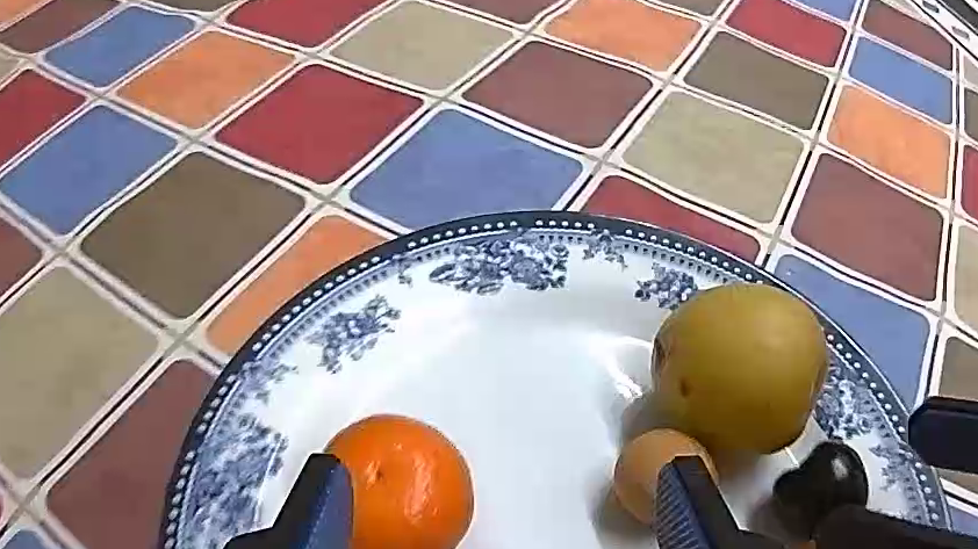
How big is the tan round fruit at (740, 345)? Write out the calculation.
Physical size ≈ 4.5 cm
Edges: (734, 450), (745, 282)
Size in the image = sqrt((745 - 734)^2 + (450 - 282)^2) = 168 px
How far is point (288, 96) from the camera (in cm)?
30.1
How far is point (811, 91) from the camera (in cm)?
33.6
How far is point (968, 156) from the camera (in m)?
0.319
